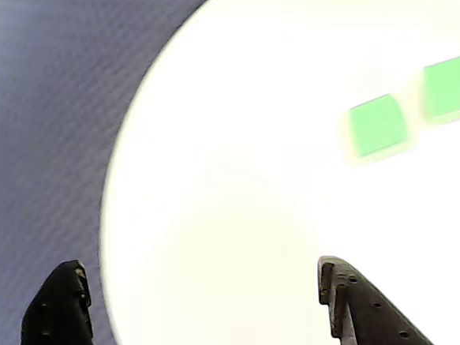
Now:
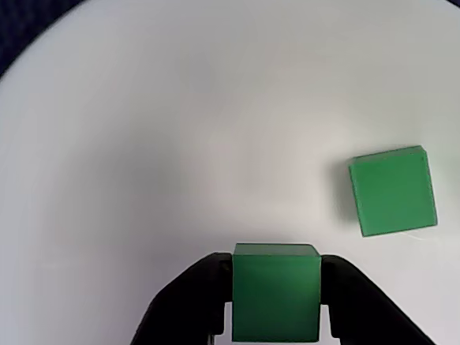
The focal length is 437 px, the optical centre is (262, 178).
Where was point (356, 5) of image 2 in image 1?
out of view
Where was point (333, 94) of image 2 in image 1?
[407, 40]
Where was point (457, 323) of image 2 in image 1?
out of view
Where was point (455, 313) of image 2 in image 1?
out of view
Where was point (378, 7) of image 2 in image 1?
out of view
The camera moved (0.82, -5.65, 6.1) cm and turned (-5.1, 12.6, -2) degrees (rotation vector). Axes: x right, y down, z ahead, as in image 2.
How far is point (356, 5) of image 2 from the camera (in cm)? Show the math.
In image 1: out of view, so can't triangulate
Depth by eye ≈ 13.4 cm
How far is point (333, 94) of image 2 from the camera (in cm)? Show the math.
In image 1: (407, 40)
Lens distortion: too large to triangulate
Depth by eye ≈ 13.6 cm
